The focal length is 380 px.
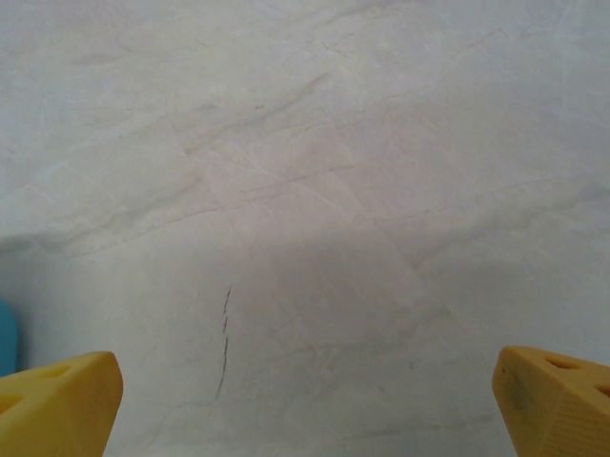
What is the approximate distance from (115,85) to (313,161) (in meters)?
0.16

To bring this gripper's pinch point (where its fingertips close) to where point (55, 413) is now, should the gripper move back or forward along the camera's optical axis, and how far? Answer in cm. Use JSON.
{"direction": "back", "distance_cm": 2.1}

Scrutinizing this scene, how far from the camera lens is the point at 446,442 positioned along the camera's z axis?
0.13 m

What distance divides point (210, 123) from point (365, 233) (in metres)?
0.12

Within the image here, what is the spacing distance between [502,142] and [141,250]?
18.5 centimetres

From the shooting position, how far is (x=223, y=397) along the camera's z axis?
148 mm

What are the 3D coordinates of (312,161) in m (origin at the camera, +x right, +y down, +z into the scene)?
(0.006, -0.035, 0.194)

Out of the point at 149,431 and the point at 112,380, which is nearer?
the point at 112,380

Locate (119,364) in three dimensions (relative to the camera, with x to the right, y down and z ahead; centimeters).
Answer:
(-7.9, 5.9, 16.2)

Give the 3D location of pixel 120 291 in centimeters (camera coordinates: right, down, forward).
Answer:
(-8.6, 3.0, 17.8)

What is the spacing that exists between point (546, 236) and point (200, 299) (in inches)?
5.96

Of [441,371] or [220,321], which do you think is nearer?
[441,371]

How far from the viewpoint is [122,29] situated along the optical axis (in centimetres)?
28.3

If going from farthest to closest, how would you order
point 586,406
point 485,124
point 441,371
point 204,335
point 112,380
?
point 485,124 → point 204,335 → point 441,371 → point 112,380 → point 586,406

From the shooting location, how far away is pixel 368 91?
0.689 ft

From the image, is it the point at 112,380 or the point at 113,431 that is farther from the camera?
the point at 113,431

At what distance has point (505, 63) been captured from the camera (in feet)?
0.66

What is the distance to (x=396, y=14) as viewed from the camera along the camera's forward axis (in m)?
0.24

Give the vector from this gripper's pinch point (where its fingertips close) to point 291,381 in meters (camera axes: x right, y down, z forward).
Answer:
(-0.005, 0.024, 0.054)

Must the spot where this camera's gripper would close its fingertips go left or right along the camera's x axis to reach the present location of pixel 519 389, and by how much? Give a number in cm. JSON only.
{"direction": "right", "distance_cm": 4.8}

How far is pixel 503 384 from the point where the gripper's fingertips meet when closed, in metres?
0.05

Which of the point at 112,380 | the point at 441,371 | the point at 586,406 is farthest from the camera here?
the point at 441,371

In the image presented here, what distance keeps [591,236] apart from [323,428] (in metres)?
0.13

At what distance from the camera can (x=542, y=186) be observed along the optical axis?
166 millimetres

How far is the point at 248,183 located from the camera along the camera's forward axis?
0.20 metres

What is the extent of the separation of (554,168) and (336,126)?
105 mm

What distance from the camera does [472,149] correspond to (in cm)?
18.1
